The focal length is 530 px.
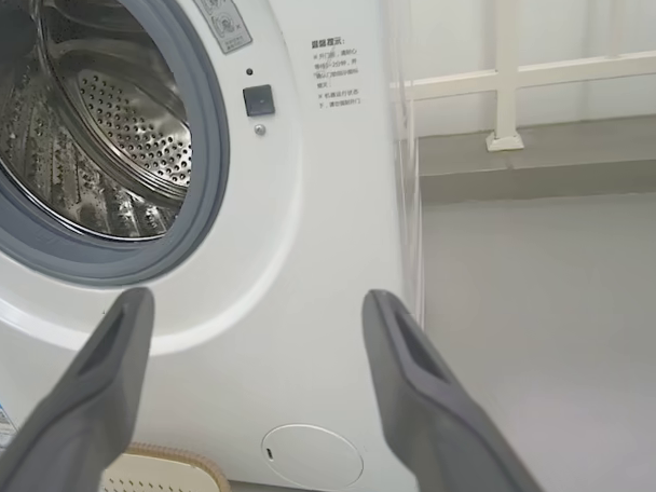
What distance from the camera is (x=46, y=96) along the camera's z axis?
2.140 ft

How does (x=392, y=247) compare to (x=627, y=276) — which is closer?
(x=392, y=247)

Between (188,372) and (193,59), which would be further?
(188,372)

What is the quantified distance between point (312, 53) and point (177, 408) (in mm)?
400

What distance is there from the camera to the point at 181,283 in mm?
495

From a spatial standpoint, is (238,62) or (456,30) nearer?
(238,62)

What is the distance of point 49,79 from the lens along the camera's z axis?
674 mm

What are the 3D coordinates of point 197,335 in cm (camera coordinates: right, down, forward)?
(-12.6, 8.7, 50.7)

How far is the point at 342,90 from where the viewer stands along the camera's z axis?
35.3cm

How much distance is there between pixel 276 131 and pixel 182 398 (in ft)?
1.033

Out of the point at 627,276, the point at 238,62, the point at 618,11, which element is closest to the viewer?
the point at 238,62

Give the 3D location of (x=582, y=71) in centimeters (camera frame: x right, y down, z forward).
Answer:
(48.4, -33.7, 108.9)

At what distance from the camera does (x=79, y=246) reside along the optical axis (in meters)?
0.518

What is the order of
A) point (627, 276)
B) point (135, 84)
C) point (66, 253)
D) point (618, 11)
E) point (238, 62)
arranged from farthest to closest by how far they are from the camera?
point (618, 11), point (627, 276), point (135, 84), point (66, 253), point (238, 62)

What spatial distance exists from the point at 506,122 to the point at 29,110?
3.063 ft

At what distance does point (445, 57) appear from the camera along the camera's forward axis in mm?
1146

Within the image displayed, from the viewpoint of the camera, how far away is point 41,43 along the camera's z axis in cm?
67.4

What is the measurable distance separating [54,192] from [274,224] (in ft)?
1.005

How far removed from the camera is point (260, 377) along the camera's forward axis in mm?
512

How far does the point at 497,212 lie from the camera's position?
3.747ft

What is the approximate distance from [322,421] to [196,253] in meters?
0.206

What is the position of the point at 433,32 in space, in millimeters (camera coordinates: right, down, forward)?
(214, -439, 1119)

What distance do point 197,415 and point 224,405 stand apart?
0.040 m
